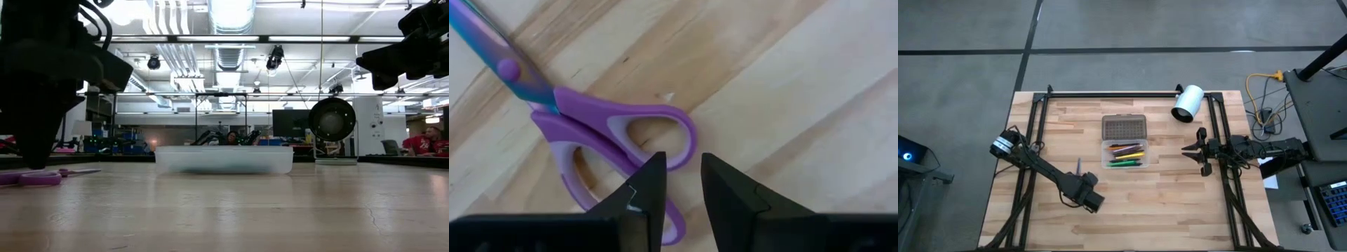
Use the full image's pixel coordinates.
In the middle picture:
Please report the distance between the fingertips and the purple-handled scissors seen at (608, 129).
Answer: roughly 47mm
